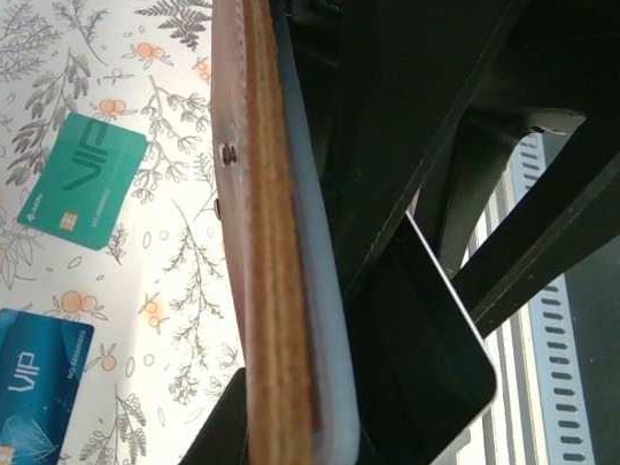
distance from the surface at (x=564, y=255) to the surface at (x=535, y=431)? 12.6in
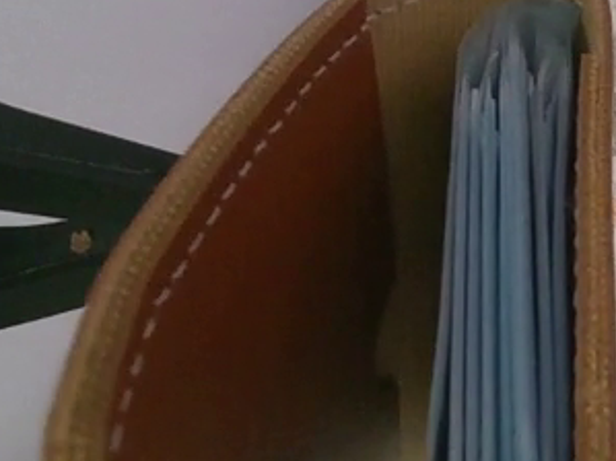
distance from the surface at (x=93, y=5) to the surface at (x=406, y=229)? 20.6in
